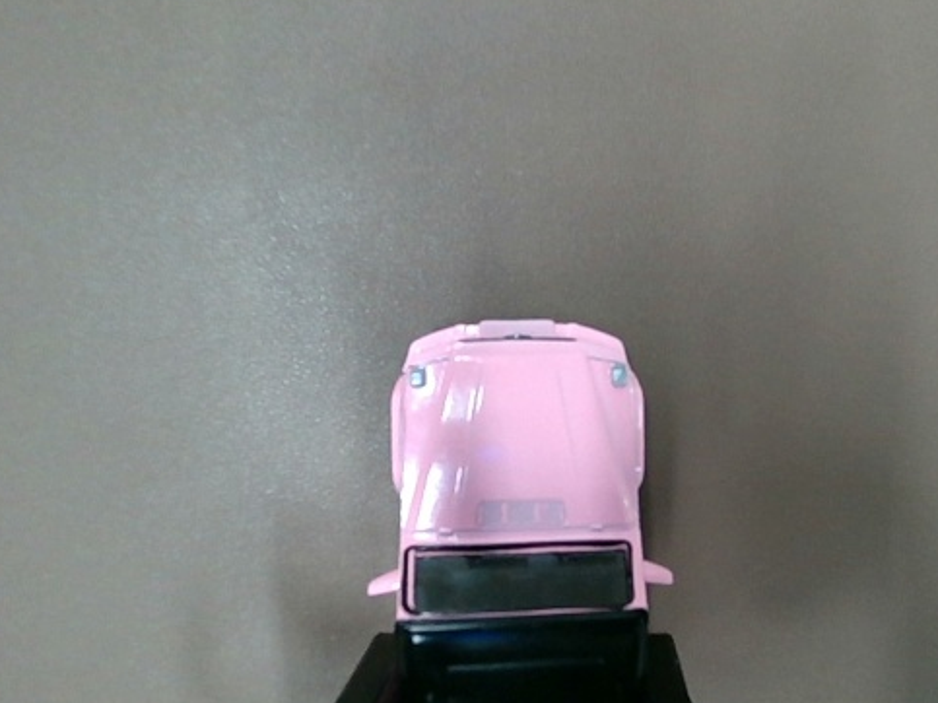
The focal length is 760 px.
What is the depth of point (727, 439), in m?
0.18
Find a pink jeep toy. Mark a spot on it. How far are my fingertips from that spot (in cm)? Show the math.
Where the fingertips would meet: at (521, 671), depth: about 16.4 cm
Pink jeep toy: at (517, 416), depth: about 14.6 cm
Forward = object depth - fingertip depth = 14.6 - 16.4 = -1.8 cm
Right of the fingertips: about 0.0 cm
Down from the fingertips: about -5.7 cm
Total distance = sqrt(forward^2 + right^2 + down^2) = sqrt((-1.8)^2 + 0.0^2 + (-5.7)^2) = 6.0 cm
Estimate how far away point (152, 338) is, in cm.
16.9
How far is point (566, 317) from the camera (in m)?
0.18
